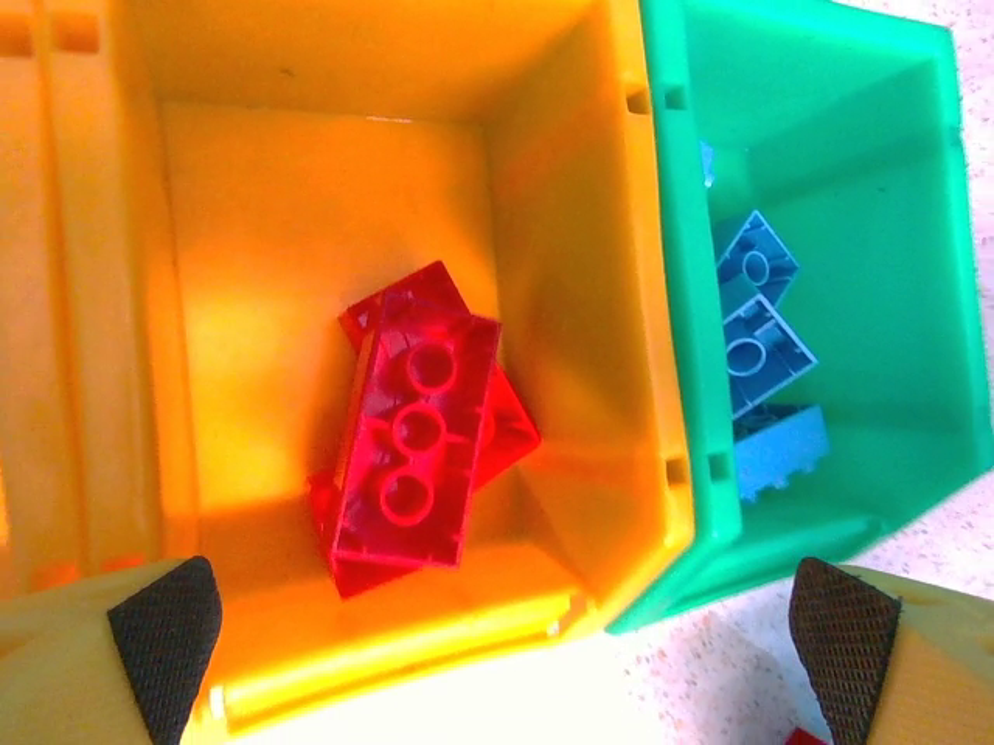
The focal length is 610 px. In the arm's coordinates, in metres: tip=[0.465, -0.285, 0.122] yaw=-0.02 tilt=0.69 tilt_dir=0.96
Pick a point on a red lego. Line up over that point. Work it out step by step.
Red lego: at (406, 466)
Going straight down, the gripper lands at: (407, 532)
Gap right in the image ≈ -0.001 m
Gap up in the image ≈ 0.015 m
Image right, in the arm's axes = (cos(yaw), sin(yaw)) = (cos(-0.02), sin(-0.02)) = (1.000, -0.020)
Image up, in the arm's axes = (-sin(yaw), cos(yaw)) = (0.020, 1.000)
Move = gap right * image right + gap up * image up = -0.001 * (1.000, -0.020) + 0.015 * (0.020, 1.000) = (-0.001, 0.015) m
Goal = tip + move = (0.465, -0.285) + (-0.001, 0.015) = (0.464, -0.270) m
Distance to move = sqrt((-0.001)^2 + 0.015^2) = 0.015 m
Lined up before moving (within 0.02 m)? 0.015 < 0.02, so yes
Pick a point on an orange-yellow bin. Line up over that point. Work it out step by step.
Orange-yellow bin: at (225, 169)
Going straight down, the gripper lands at: (407, 532)
Gap right in the image ≈ -0.044 m
Gap up in the image ≈ 0.099 m
Image right, in the arm's axes = (cos(yaw), sin(yaw)) = (cos(-0.02), sin(-0.02)) = (1.000, -0.020)
Image up, in the arm's axes = (-sin(yaw), cos(yaw)) = (0.020, 1.000)
Move = gap right * image right + gap up * image up = -0.044 * (1.000, -0.020) + 0.099 * (0.020, 1.000) = (-0.042, 0.100) m
Goal = tip + move = (0.465, -0.285) + (-0.042, 0.100) = (0.423, -0.185) m
Distance to move = sqrt((-0.042)^2 + 0.100^2) = 0.108 m
Lined up before moving (within 0.02 m)? 0.108 >= 0.02, so no
